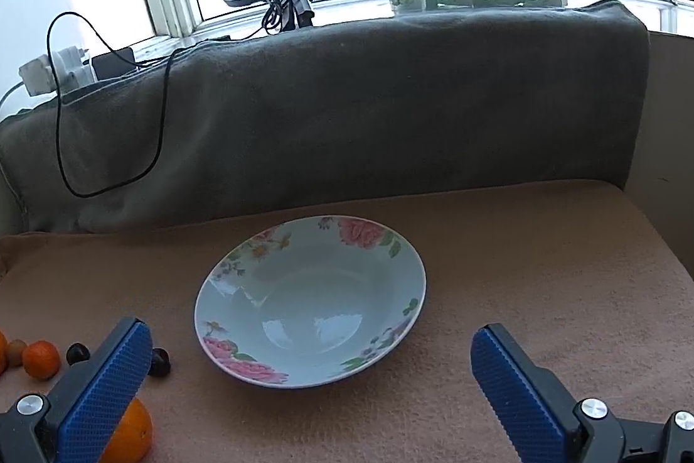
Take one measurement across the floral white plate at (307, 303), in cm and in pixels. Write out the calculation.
Real size ≈ 17.7 cm
Edges: (200, 342), (420, 261)
Apparent size = sqrt((420 - 200)^2 + (342 - 261)^2) = 234 px
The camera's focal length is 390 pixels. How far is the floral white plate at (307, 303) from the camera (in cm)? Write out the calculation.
Distance = focal length * real size / apparent size = 390 * 17.7 / 234 = 29.5 cm
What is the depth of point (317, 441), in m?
0.213
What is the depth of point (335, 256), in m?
0.342
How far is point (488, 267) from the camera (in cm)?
30.0
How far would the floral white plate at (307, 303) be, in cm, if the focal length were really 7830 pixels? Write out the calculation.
Distance = focal length * real size / apparent size = 7830 * 17.7 / 234 = 592.3 cm
